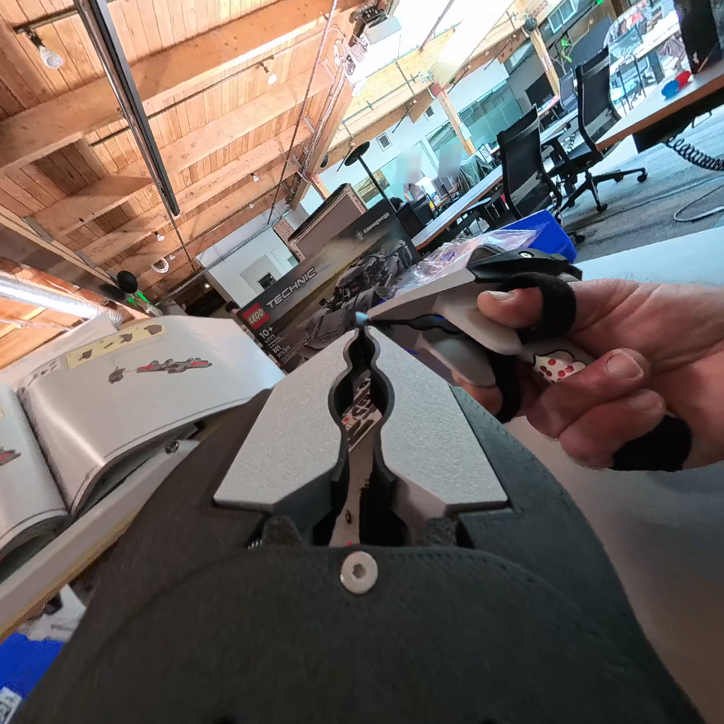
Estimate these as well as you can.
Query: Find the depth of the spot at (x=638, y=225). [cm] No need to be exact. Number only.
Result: 187
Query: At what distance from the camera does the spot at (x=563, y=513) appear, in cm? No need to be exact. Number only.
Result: 6
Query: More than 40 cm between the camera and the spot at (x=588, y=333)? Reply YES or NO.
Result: NO
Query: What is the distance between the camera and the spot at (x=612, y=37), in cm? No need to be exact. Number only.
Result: 414
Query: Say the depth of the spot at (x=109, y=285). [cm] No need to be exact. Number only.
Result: 468
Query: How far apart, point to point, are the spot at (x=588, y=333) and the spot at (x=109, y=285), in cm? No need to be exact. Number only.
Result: 615
